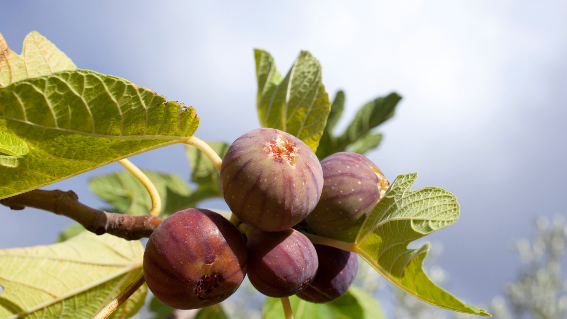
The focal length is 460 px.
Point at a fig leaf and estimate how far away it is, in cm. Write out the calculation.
Location: (405, 230)
Edges: (394, 181), (428, 302)
Span in the image = sqrt((428 - 394)^2 + (302 - 181)^2) = 126 px
True span ≈ 6.3 cm
Distance = focal length * true span / span in the image = 460 * 6.3 / 126 = 23.0 cm
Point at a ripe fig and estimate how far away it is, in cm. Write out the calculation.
Location: (194, 259)
Edges: (148, 284), (241, 234)
Span in the image = sqrt((241 - 148)^2 + (284 - 234)^2) = 106 px
True span ≈ 4.6 cm
Distance = focal length * true span / span in the image = 460 * 4.6 / 106 = 20.0 cm
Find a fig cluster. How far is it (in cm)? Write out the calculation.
Location: (266, 225)
Edges: (147, 281), (380, 172)
Span in the image = sqrt((380 - 147)^2 + (281 - 172)^2) = 257 px
True span ≈ 11.7 cm
Distance = focal length * true span / span in the image = 460 * 11.7 / 257 = 20.9 cm
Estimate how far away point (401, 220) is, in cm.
23.4
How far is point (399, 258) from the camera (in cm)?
23.5
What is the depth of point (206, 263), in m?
0.20
